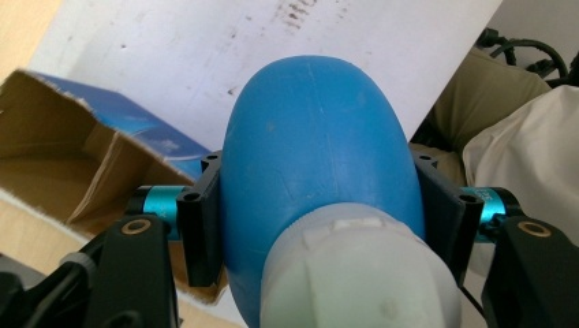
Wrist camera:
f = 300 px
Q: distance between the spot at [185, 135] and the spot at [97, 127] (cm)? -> 12.0 cm
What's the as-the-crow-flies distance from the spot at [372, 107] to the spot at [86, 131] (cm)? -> 42.8 cm
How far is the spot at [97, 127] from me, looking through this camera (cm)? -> 40.8 cm
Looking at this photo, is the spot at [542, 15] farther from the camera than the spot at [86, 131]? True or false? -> true
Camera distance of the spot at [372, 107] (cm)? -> 9.4 cm
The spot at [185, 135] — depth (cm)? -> 41.5 cm
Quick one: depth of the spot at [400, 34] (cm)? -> 42.1 cm
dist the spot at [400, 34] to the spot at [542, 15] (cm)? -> 109.3 cm
